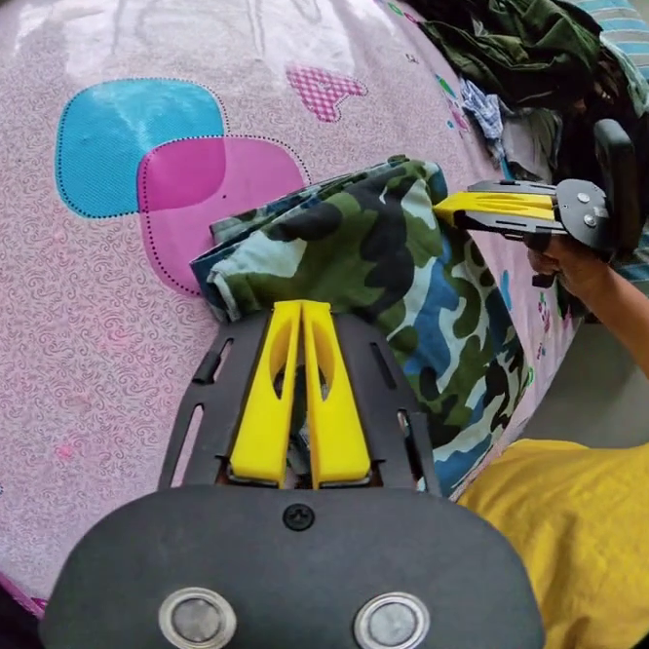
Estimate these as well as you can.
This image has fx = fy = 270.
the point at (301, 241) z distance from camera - 190 millimetres.
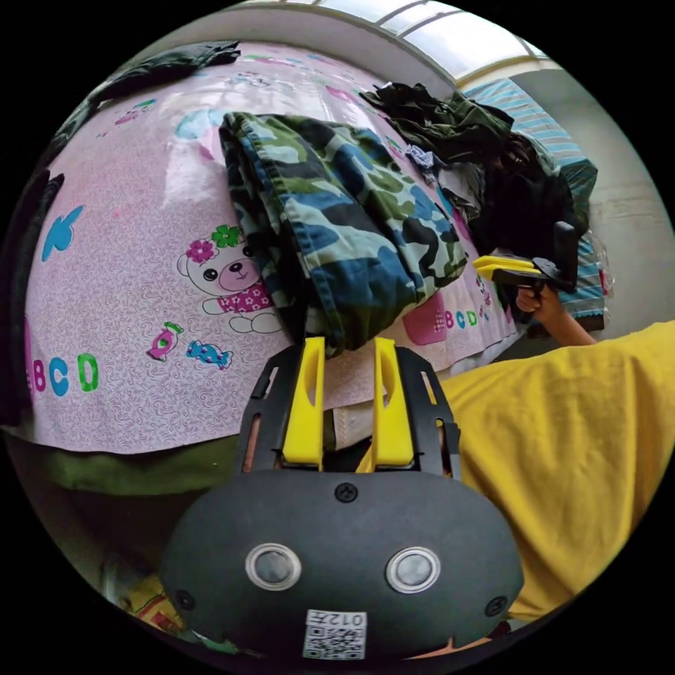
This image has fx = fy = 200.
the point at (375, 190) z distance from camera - 240 millimetres.
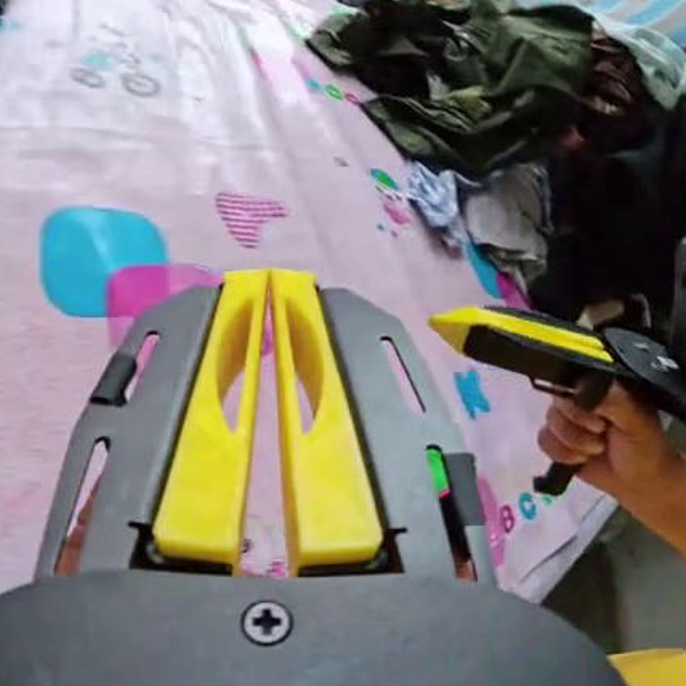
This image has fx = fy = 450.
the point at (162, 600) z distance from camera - 50 millimetres.
